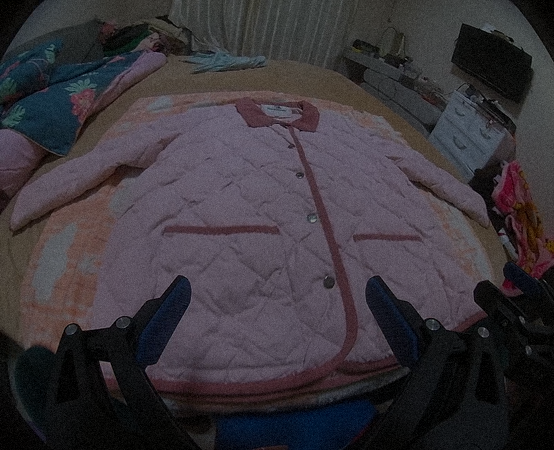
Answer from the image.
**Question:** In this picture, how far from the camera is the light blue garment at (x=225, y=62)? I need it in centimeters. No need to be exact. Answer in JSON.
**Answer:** {"estimate_cm": 91}

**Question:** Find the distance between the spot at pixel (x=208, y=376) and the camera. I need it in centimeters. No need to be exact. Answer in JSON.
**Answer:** {"estimate_cm": 16}

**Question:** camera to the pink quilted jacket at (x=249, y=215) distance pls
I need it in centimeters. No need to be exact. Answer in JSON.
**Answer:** {"estimate_cm": 28}

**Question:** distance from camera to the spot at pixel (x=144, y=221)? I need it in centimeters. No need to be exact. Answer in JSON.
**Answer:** {"estimate_cm": 23}

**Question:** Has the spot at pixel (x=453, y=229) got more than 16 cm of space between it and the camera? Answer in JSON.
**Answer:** {"estimate": true}

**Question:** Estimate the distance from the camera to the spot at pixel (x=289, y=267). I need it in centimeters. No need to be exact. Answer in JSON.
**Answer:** {"estimate_cm": 24}

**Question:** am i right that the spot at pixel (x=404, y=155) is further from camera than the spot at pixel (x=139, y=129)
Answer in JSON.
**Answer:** {"estimate": true}

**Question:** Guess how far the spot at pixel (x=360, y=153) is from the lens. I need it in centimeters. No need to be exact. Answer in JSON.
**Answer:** {"estimate_cm": 46}

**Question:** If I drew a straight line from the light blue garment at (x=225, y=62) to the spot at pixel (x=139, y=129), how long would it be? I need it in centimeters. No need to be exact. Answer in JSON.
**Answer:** {"estimate_cm": 83}

